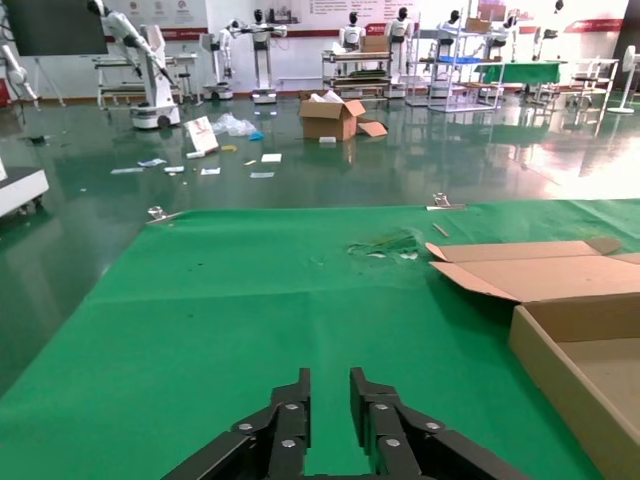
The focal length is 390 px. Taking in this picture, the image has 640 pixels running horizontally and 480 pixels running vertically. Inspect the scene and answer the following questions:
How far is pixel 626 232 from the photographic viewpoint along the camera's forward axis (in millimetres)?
722

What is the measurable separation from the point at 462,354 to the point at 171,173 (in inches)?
126.72

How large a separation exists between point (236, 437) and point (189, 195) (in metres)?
2.931

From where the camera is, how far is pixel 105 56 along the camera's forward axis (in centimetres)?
492.2

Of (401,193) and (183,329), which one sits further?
(401,193)

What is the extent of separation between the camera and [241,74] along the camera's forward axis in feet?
18.089

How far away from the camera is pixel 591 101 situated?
491.1 centimetres

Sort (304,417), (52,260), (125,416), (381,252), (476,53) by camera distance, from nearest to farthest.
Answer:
(304,417) → (125,416) → (381,252) → (52,260) → (476,53)

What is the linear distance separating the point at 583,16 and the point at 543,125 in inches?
85.96

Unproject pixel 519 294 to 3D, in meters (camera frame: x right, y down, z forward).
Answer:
(0.259, 0.072, 0.500)

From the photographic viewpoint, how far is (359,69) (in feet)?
16.711

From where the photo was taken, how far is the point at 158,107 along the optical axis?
433.7 centimetres

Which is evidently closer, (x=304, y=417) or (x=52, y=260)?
(x=304, y=417)

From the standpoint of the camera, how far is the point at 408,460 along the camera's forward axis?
0.351 ft

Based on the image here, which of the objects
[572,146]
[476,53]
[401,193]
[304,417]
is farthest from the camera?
[476,53]

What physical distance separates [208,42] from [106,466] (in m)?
5.545

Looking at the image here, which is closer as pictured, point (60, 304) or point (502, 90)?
point (60, 304)

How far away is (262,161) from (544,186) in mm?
2267

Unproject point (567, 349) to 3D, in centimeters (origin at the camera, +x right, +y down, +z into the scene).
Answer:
(28.3, 12.6, 44.0)

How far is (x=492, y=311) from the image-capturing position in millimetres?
505

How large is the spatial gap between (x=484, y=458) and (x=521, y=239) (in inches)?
27.15

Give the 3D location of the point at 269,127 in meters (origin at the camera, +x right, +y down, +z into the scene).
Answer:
(-0.543, -1.256, 4.458)

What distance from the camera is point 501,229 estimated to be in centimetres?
75.1
